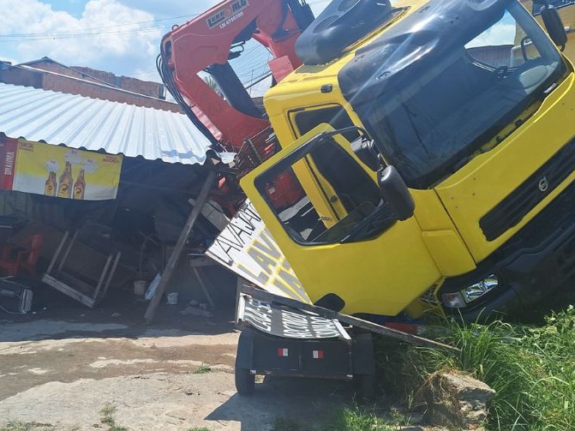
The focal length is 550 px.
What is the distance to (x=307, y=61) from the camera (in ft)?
17.5

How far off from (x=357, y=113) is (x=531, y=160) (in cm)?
133

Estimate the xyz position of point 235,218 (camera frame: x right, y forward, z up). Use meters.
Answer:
(-0.72, 7.63, -0.05)

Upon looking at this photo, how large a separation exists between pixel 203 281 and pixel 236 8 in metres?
4.35

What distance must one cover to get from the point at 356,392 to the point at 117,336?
4090mm

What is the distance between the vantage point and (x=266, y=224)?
4.44 metres

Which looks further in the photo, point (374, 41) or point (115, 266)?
point (115, 266)

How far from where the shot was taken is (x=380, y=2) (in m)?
5.39

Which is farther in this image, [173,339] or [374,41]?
[173,339]

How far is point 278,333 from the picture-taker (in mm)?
3976

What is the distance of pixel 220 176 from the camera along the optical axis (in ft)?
29.5

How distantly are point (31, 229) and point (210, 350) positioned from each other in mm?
4585

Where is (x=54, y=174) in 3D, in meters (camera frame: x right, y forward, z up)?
(-3.48, 8.18, 0.61)

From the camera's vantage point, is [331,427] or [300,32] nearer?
[331,427]

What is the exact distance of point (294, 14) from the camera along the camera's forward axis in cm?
780

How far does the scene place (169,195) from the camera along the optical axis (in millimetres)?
10054

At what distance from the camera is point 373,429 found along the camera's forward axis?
12.3 feet

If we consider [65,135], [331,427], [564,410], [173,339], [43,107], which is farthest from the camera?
[43,107]

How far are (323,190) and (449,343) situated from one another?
159 cm

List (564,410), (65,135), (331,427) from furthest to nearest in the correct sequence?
(65,135) > (331,427) > (564,410)

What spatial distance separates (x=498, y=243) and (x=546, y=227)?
1.51 feet

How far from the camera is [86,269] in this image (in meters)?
9.24

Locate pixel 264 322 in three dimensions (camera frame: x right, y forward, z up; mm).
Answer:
(-177, 4227, -815)
